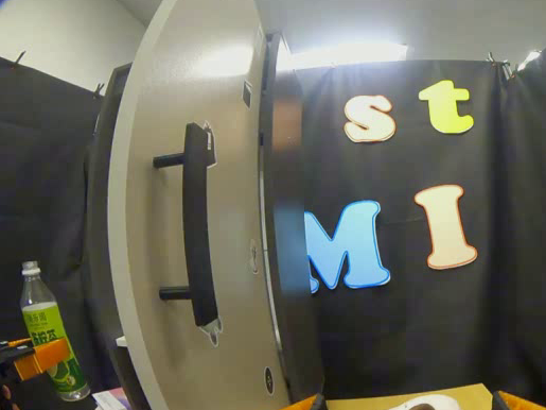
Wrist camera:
- please estimate depth for the point at (x=408, y=369)
(Unit: cm)
- 84.1 cm
- distance camera the point at (x=488, y=313)
(Unit: cm)
- 78.8 cm
- Let me know the depth of the point at (x=379, y=180). (Unit: cm)
- 100.9 cm
- distance camera the point at (x=369, y=199)
(Unit: cm)
- 100.1 cm
- The point at (x=513, y=351) or the point at (x=393, y=87): which one is nearer the camera?
- The point at (x=513, y=351)
